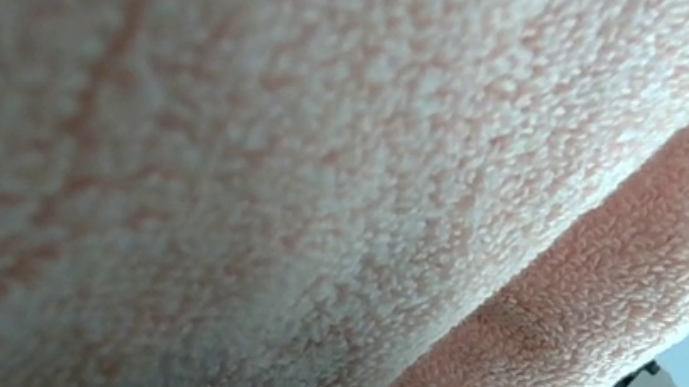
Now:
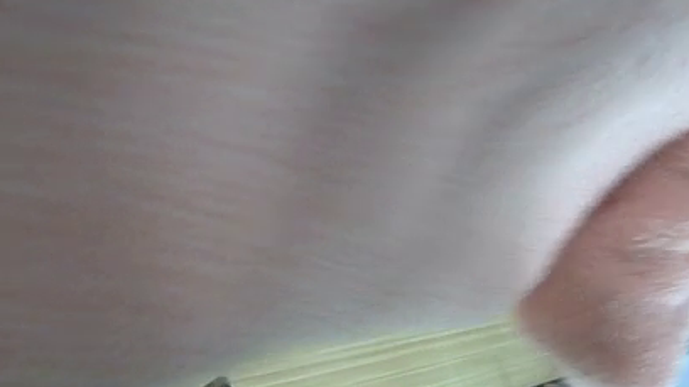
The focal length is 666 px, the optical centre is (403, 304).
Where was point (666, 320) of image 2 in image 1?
moved
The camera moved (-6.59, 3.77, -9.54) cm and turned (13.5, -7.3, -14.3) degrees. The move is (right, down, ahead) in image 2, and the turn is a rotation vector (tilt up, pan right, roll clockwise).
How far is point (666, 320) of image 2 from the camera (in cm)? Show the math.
In image 1: it moved, so can't triangulate
Estimated depth ≈ 14.7 cm
